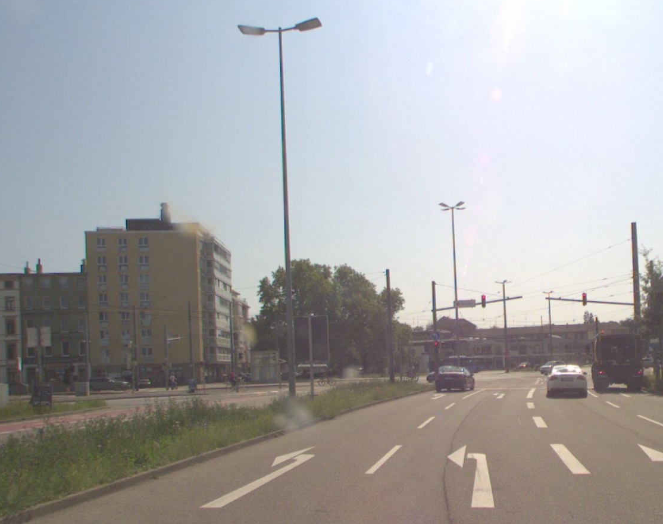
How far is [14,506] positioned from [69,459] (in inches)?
63.4

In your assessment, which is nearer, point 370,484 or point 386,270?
point 370,484

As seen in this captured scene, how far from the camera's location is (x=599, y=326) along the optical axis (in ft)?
92.1

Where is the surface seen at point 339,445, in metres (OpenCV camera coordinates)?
(0.17, 3.58, 11.30)

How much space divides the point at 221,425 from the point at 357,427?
3456mm

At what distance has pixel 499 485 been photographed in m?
6.76

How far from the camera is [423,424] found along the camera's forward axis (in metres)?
14.4

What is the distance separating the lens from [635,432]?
11.4 m

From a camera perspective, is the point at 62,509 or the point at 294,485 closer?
the point at 62,509

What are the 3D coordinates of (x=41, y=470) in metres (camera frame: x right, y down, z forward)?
(-3.39, 2.49, 7.40)

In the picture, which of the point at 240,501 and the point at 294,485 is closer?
the point at 240,501

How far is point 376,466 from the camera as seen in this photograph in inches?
335

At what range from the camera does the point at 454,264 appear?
46794 mm

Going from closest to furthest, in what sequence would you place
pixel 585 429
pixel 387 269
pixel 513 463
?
pixel 513 463 < pixel 585 429 < pixel 387 269

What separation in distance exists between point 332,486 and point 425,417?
380 inches

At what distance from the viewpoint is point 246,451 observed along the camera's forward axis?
10.9 metres

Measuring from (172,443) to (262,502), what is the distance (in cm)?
447

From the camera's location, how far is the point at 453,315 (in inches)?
1536

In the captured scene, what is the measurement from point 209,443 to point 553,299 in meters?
32.1

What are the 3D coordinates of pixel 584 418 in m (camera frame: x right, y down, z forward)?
(6.96, 4.15, 14.53)

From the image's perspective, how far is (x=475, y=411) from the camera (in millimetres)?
17767

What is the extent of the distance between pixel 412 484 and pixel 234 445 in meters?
4.79

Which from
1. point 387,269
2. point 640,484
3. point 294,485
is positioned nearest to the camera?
point 640,484
